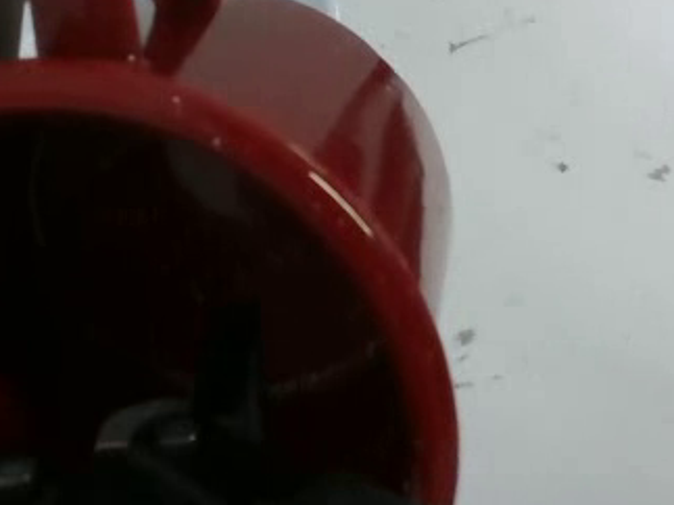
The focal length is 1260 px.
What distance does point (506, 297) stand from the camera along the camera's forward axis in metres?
0.50

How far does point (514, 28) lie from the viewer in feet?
1.87

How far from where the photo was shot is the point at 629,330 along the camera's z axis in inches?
20.06

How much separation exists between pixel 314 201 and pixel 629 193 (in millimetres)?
415

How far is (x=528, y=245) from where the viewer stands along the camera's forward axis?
51.4 cm

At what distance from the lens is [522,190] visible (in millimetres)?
527

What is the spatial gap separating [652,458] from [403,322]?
1.171 feet

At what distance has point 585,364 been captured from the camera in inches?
19.52

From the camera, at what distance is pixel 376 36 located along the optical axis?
0.54 meters

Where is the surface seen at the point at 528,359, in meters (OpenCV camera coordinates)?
(0.074, 0.041, 0.489)

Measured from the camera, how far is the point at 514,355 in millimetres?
487

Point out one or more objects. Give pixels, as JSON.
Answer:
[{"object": "glossy red enamel mug", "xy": [109, 362]}]

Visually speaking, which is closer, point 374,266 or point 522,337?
point 374,266

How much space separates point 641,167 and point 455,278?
4.50 inches

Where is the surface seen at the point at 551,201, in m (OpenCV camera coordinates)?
(0.090, -0.022, 0.529)

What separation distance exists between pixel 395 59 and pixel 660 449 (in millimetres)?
193

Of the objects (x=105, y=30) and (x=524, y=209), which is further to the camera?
(x=524, y=209)
